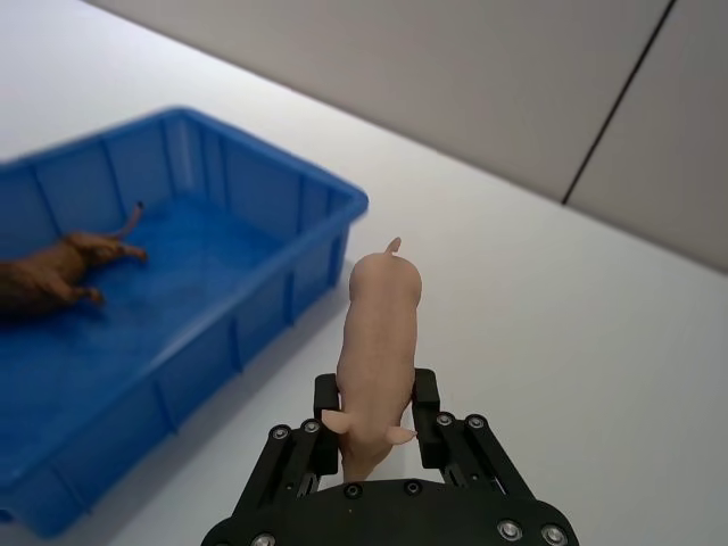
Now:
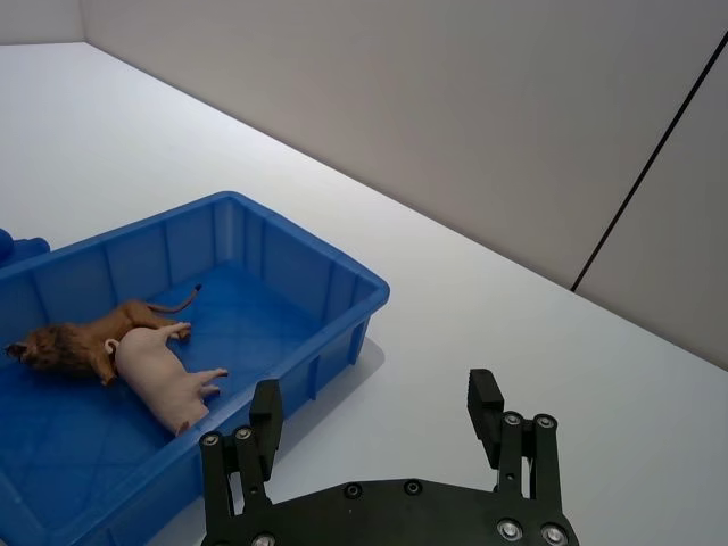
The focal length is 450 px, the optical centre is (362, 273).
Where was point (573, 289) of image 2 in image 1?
[564, 201]
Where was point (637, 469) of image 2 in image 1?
[638, 374]
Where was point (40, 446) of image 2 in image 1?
out of view
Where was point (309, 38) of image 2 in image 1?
out of view
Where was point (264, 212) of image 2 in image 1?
[221, 126]
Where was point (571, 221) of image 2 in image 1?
[559, 128]
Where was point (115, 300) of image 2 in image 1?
[57, 229]
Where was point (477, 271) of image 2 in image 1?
[461, 190]
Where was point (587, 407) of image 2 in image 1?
[584, 318]
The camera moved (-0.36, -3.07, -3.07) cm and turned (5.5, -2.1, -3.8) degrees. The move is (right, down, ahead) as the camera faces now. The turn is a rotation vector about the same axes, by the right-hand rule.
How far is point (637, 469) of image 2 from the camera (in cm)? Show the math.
Same point in image 1: (638, 374)
Lens distortion: small
With the camera's turn undone = (638, 374) rotated by (-5.5, 2.1, 3.8) degrees = (661, 443)
Shift in y = 443 − 469 = -26 px
Pixels from centre = 443 − 273 = 170 px
Depth = (focal length × move down − pixels from centre × move ahead) / shift = (450 × (-3.07) − 170 × (-3.07)) / (-26) = (-1381.5 − (-521.9)) / (-26) = -859.6 / (-26) = 33.1 cm
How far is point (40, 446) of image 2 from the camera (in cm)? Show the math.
Same point in image 1: out of view, so can't triangulate
Depth by eye ≈ 25.7 cm
